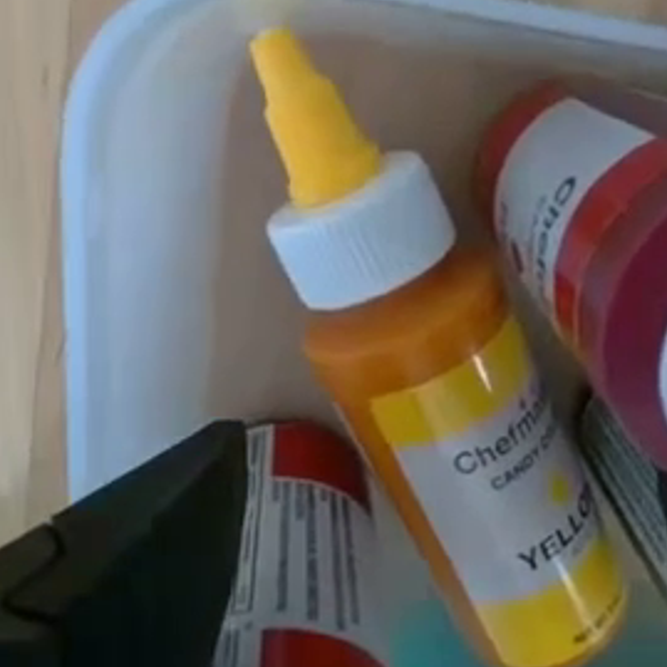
(1) To make space for a caption beside the small yellow bottle at pixel [415, 343], away from the red bottle at pixel [628, 179], should the image be padded on the right or left edge?
Solution: left
(2) Sorting by position in the frame with the highest in the image listed first, which of the red bottle at pixel [628, 179] or the small yellow bottle at pixel [415, 343] comes first?
Solution: the red bottle
(3) If the red bottle at pixel [628, 179] stays put and the small yellow bottle at pixel [415, 343] is nudged so they separate, which way is the small yellow bottle at pixel [415, 343] nudged, left or right, as the camera sees it?
Solution: left
